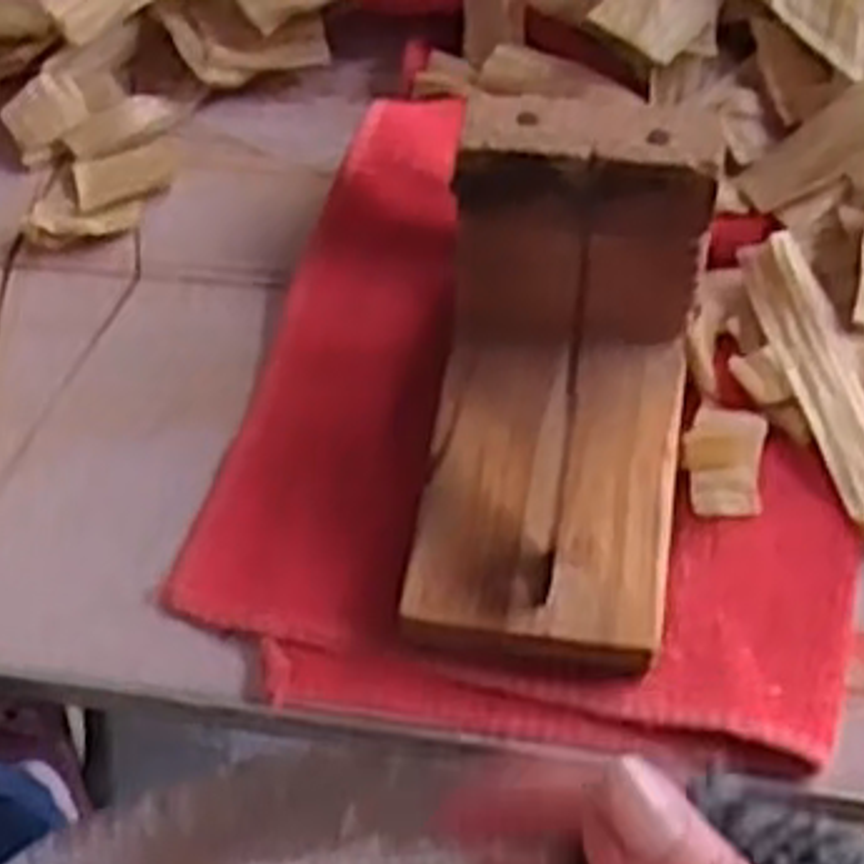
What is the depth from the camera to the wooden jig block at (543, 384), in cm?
37.0
